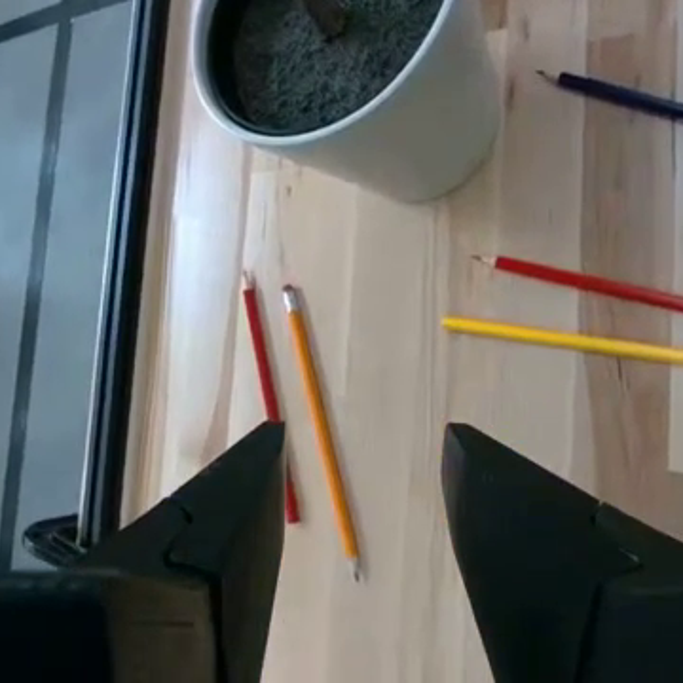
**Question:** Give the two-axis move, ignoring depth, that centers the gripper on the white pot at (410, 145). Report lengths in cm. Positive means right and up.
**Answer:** +3.2, +4.6

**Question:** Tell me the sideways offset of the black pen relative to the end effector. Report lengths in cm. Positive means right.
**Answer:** +14.9

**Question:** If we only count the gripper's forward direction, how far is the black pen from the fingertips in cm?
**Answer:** 25.3

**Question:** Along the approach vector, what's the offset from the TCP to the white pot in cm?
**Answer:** 20.4

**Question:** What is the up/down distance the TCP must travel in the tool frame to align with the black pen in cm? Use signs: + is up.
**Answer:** +7.0

